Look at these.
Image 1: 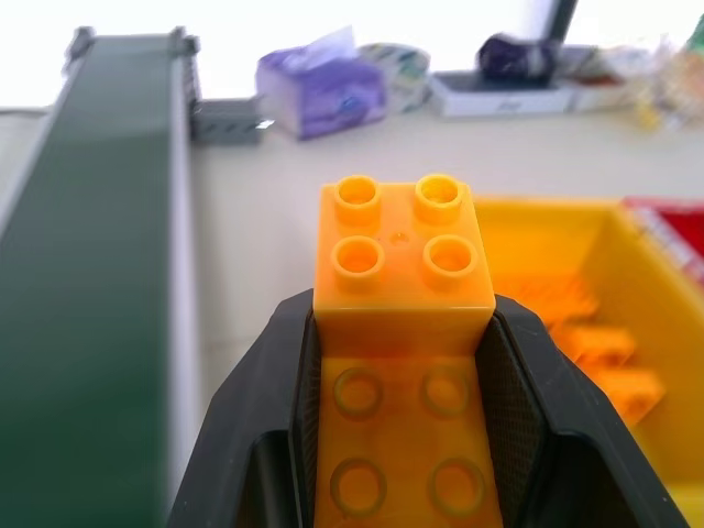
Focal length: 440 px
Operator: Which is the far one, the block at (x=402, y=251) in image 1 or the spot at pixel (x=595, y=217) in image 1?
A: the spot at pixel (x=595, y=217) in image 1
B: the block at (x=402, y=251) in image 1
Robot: A: the spot at pixel (x=595, y=217) in image 1
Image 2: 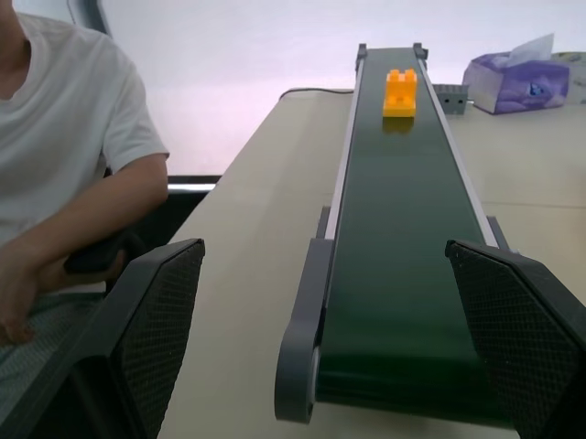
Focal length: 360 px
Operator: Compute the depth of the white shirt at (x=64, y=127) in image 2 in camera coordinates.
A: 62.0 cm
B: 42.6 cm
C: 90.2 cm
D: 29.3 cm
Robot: A: 62.0 cm
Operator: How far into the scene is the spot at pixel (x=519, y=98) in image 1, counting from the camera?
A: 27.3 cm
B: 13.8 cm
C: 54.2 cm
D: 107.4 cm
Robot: C: 54.2 cm
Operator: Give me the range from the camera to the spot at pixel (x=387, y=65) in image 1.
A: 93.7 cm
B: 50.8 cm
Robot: B: 50.8 cm
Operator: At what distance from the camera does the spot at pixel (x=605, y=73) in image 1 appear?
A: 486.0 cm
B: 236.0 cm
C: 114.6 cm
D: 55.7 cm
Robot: D: 55.7 cm
